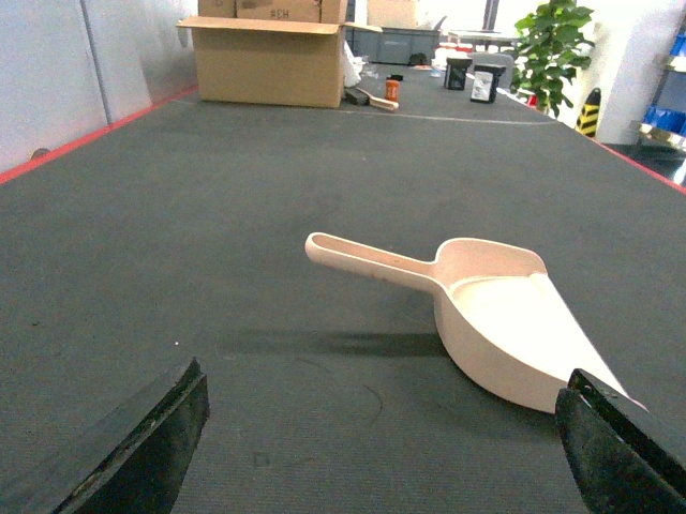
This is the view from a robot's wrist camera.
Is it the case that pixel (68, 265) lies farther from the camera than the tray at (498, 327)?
yes
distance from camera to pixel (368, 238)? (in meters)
about 0.622 m
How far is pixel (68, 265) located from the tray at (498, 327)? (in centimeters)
about 51.4 cm
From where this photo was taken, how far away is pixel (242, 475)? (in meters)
about 0.297 m
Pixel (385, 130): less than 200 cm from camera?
yes
